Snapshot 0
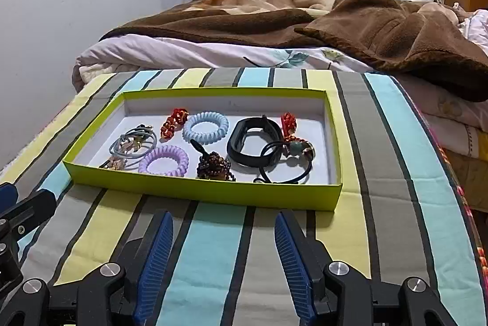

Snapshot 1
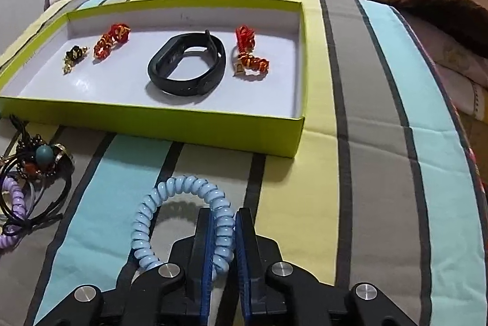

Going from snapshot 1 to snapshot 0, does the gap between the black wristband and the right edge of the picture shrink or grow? Shrink.
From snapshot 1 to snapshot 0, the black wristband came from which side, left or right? Left.
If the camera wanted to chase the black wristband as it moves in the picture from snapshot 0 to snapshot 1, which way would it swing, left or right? Left.
